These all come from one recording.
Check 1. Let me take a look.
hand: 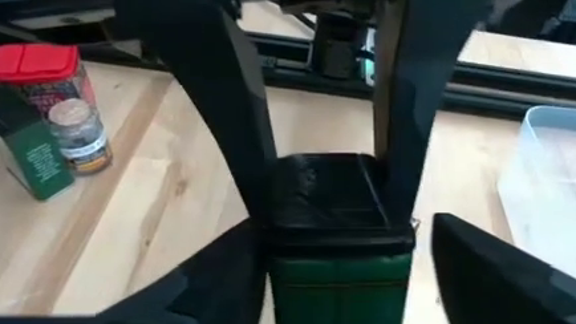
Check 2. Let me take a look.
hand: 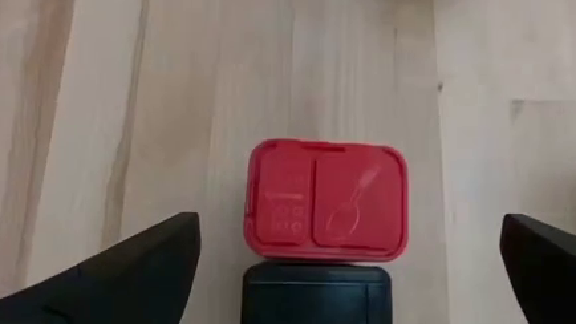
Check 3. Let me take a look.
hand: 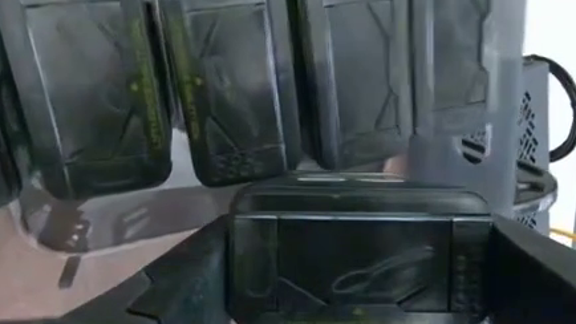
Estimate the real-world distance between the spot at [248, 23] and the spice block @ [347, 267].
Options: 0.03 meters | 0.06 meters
0.06 meters
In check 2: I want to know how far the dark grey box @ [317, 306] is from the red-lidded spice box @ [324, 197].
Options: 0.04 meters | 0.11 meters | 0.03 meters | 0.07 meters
0.04 meters
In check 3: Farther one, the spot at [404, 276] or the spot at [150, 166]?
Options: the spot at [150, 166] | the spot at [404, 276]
the spot at [150, 166]
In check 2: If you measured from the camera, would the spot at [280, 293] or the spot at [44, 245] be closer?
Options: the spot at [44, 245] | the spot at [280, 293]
the spot at [280, 293]
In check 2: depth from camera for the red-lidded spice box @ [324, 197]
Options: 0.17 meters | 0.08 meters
0.17 meters
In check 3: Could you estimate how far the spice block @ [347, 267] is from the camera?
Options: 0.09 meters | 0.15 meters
0.09 meters
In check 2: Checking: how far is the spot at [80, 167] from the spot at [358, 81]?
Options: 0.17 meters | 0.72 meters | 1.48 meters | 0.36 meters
0.17 meters
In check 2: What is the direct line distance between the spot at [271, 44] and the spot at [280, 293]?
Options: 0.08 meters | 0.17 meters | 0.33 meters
0.17 meters
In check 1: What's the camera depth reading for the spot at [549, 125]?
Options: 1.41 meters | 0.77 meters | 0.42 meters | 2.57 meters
0.42 meters
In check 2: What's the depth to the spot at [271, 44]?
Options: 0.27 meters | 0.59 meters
0.27 meters
